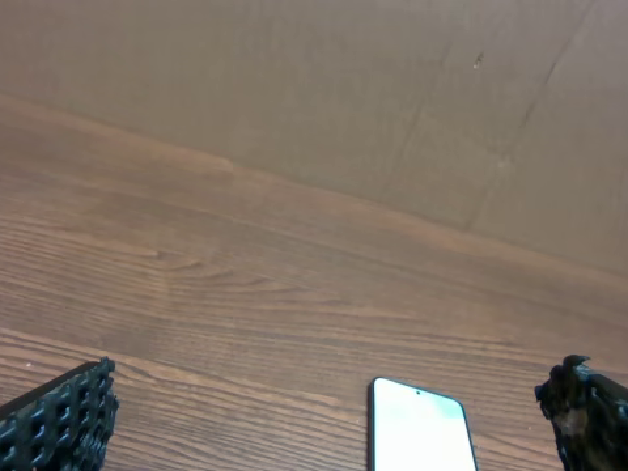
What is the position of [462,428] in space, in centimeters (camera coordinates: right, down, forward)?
(11.0, 14.3, 31.1)

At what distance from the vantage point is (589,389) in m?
0.09

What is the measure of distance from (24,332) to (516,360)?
0.42 meters

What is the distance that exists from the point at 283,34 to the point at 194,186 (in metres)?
0.22

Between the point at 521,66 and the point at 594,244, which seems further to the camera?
the point at 594,244

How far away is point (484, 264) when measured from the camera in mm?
571

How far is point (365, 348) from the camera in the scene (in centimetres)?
36.4

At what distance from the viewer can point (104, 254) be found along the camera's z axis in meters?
0.36

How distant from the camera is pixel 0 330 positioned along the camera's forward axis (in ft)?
0.90

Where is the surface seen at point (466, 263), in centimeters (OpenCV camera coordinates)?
(20.1, 3.7, 55.7)

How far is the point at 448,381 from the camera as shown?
0.36m

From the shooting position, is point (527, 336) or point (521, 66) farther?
point (521, 66)

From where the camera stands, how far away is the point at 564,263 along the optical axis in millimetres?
662

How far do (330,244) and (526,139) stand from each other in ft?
1.09

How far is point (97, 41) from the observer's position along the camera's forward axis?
542mm

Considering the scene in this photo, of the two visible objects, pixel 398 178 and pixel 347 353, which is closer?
pixel 347 353

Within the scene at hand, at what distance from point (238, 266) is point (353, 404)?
0.557ft

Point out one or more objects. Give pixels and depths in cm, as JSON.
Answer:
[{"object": "cardboard wall", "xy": [421, 90], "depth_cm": 56.8}]
